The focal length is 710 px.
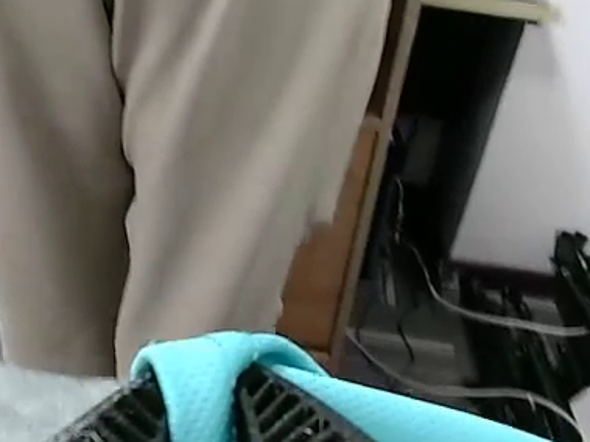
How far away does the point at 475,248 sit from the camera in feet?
4.704

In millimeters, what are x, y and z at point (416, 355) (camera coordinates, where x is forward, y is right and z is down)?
(1302, 221, 246)

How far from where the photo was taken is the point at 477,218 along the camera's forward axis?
1.401 m

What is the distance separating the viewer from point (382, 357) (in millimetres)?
1291

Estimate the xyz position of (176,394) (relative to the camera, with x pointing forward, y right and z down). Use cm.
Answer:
(11.7, -2.0, 2.9)

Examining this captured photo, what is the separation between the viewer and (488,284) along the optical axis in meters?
1.465

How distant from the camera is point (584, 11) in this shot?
46.37 inches

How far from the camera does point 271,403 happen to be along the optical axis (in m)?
0.113

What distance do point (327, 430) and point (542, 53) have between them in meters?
1.239

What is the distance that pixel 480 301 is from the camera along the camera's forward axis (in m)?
1.424

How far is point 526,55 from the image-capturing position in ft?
4.067

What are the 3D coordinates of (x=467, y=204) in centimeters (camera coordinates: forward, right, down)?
(138.5, 32.9, -3.1)

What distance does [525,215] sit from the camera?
1.372 meters
